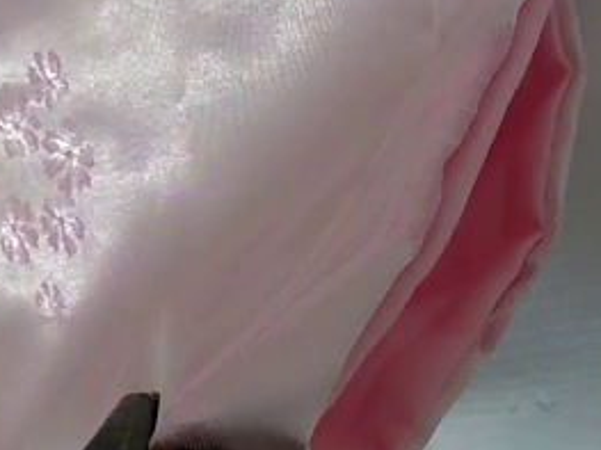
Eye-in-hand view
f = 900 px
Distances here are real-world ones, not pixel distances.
### Q: distance between the spot at (252,400) and the spot at (273,145)? Say it as you would aloud.
seven centimetres

### Distance between the spot at (487,270) and the spot at (199,44) please
Say it as you would aloud.
eight centimetres

### What distance separates the spot at (273,145) from the camera? Say it as you would aloud.
eighteen centimetres

